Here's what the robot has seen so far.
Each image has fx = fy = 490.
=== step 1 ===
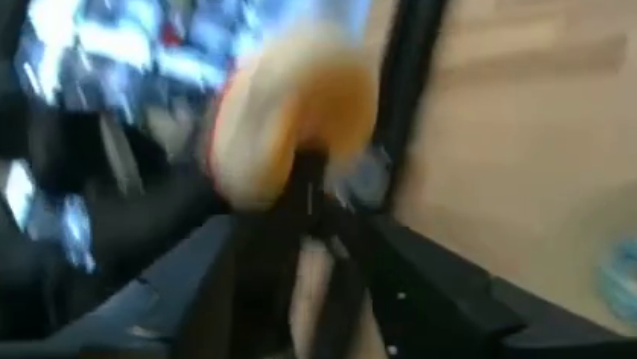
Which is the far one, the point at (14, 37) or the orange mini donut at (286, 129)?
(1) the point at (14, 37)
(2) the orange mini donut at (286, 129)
1
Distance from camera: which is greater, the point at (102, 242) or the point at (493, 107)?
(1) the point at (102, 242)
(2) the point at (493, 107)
2
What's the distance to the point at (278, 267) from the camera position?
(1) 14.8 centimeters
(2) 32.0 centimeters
1
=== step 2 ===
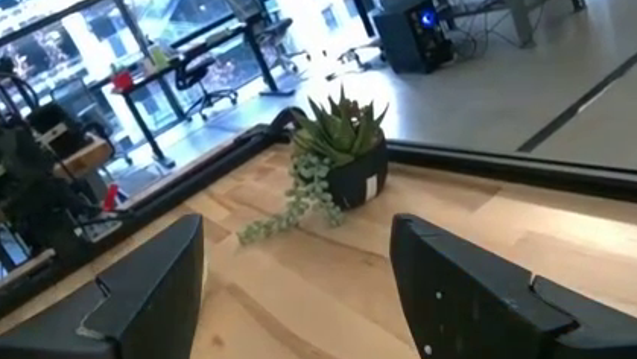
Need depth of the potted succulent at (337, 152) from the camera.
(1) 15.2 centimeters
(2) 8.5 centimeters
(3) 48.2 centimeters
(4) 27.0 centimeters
3
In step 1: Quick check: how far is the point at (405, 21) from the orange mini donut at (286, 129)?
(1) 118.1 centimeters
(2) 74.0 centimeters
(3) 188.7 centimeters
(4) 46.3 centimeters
4
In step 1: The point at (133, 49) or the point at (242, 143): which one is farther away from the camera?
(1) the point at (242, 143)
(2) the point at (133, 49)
2
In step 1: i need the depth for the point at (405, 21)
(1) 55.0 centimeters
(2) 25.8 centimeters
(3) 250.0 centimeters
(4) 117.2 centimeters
1
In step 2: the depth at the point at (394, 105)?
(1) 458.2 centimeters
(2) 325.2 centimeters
2
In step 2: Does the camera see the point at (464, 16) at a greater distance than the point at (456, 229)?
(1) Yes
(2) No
1
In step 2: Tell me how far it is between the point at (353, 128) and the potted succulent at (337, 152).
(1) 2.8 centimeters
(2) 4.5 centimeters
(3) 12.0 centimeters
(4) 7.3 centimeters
1
